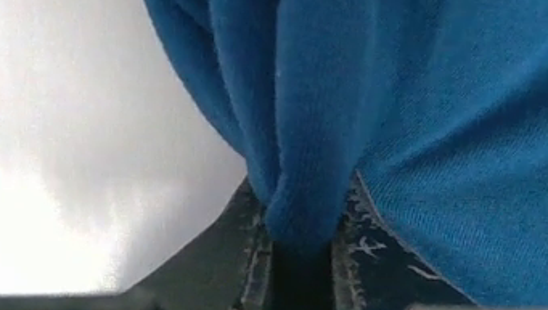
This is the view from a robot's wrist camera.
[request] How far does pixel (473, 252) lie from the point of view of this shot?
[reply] 157 millimeters
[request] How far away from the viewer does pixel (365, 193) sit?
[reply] 124 millimeters
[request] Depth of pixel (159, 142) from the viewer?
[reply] 150 millimeters
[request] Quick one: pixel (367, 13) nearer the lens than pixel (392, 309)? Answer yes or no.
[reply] no
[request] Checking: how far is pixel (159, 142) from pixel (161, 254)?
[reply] 29 millimeters
